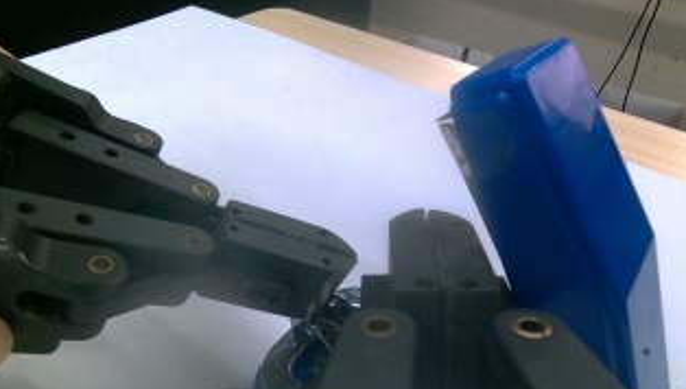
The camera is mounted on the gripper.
Input: Let me know the depth of point (586,254). (in mm) Number only.
Output: 71
Input: Are the camera and point (101,18) separated by more than 1400 millimeters? True or false?
Output: false
Input: What is the Euclidean distance between point (385,110) and point (55,18)? (in mm) Number only.
Output: 607
Input: Depth estimate for point (339,272), please. (in mm) Number only.
Output: 133
Input: Say whether point (385,110) is located less than 200 millimeters from the camera that shot this. True or false?
Output: false
